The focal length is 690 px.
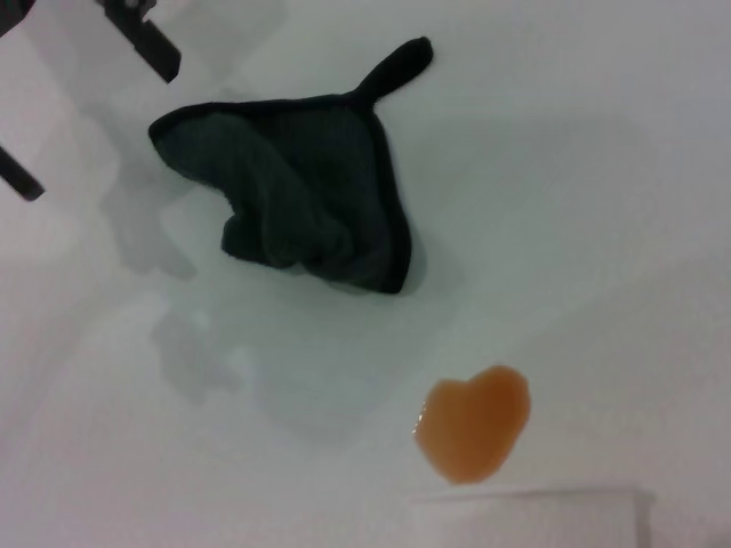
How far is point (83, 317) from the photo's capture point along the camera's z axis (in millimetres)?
327

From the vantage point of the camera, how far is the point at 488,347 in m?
0.282

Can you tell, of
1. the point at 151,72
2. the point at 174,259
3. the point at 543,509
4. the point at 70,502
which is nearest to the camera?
the point at 543,509

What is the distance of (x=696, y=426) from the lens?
0.255 meters

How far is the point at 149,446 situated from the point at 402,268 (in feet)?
0.428

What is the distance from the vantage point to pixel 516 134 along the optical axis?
1.062 ft

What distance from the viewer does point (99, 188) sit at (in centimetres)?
36.0

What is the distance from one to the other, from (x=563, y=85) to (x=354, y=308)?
5.79 inches

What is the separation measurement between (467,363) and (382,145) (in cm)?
11.3

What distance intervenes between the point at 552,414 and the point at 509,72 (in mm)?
170

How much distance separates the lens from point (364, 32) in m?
0.371

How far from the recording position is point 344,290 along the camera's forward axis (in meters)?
0.307

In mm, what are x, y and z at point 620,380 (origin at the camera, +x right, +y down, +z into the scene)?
(95, 40, 267)

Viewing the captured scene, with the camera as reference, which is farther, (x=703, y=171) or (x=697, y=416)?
(x=703, y=171)

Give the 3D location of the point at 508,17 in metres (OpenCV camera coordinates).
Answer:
(0.069, -0.132, 0.355)

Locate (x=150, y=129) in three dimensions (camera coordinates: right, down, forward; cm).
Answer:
(-11.2, -7.3, 34.8)

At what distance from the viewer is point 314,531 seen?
26.5 cm

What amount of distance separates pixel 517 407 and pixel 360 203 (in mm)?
110

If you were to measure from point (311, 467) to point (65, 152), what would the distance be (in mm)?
225

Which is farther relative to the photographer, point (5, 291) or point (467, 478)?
point (5, 291)

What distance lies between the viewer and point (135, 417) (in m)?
0.300

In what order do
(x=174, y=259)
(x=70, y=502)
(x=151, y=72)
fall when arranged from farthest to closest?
(x=151, y=72)
(x=174, y=259)
(x=70, y=502)

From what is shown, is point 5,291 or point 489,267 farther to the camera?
point 5,291
